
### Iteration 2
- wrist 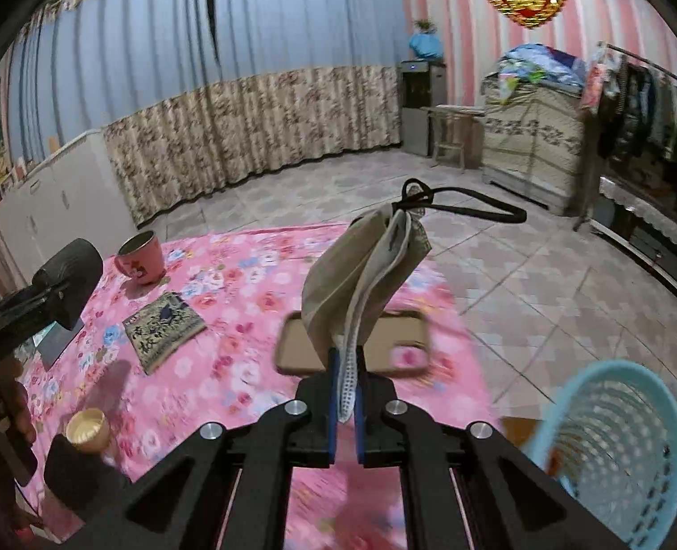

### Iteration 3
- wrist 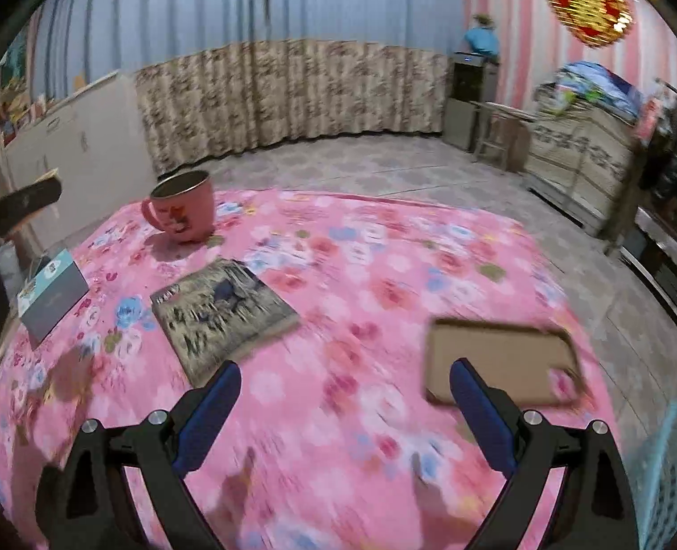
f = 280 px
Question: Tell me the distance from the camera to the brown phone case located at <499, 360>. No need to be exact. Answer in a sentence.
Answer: The brown phone case located at <499, 360> lies at roughly 18 cm from the camera.

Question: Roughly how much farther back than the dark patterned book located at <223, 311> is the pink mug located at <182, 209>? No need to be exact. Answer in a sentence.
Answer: The distance from the camera to the pink mug located at <182, 209> minus the distance to the dark patterned book located at <223, 311> comes out to 5 cm.

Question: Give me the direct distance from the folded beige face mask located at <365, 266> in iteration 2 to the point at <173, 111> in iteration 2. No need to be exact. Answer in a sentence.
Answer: A straight line from the folded beige face mask located at <365, 266> in iteration 2 to the point at <173, 111> in iteration 2 would be 235 cm long.

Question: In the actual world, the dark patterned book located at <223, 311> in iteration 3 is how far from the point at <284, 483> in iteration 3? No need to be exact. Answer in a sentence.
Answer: The vector from the dark patterned book located at <223, 311> in iteration 3 to the point at <284, 483> in iteration 3 has a length of 14 cm.

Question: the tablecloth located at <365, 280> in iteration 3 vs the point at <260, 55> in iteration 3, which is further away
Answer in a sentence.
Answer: From the camera's viewpoint, the farther of the tablecloth located at <365, 280> in iteration 3 and the point at <260, 55> in iteration 3 is the point at <260, 55> in iteration 3.

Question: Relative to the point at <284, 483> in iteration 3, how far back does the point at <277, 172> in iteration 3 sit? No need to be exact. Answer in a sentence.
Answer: Seen from the camera, the point at <277, 172> in iteration 3 lies further off than the point at <284, 483> in iteration 3 by about 155 cm.

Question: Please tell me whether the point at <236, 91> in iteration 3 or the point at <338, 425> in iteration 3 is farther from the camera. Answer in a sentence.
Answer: Of the point at <236, 91> in iteration 3 and the point at <338, 425> in iteration 3, the more remote from the camera is the point at <236, 91> in iteration 3.

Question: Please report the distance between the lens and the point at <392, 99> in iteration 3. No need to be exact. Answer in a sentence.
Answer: Along the camera's viewing axis, the point at <392, 99> in iteration 3 is 219 cm out.

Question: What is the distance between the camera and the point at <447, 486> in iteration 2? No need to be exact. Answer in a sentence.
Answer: The point at <447, 486> in iteration 2 lies at roughly 4 cm from the camera.

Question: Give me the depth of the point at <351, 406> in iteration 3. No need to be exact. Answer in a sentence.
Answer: The range from the camera to the point at <351, 406> in iteration 3 is 16 cm.

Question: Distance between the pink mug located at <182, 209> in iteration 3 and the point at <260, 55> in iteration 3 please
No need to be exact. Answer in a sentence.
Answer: The real-world distance between the pink mug located at <182, 209> in iteration 3 and the point at <260, 55> in iteration 3 is approximately 203 cm.

